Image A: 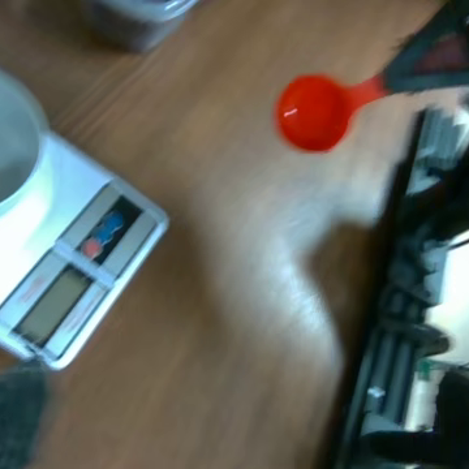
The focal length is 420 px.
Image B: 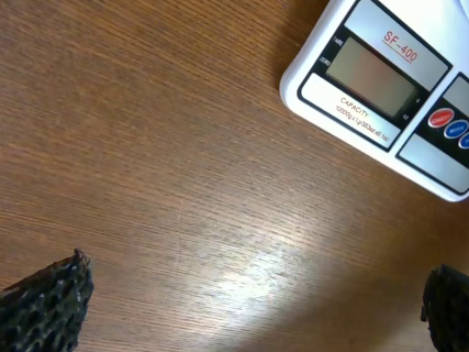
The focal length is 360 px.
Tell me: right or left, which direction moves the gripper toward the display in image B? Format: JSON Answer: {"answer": "right"}
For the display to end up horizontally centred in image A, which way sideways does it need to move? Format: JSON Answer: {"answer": "right"}
